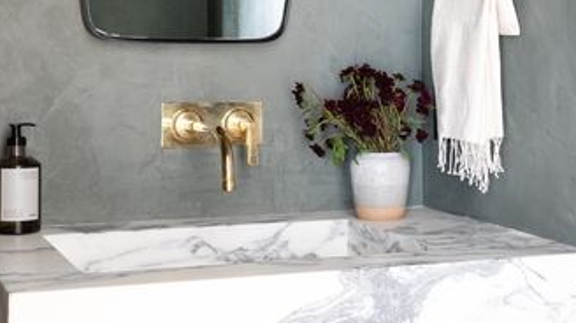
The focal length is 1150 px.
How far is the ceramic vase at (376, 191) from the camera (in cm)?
209.6
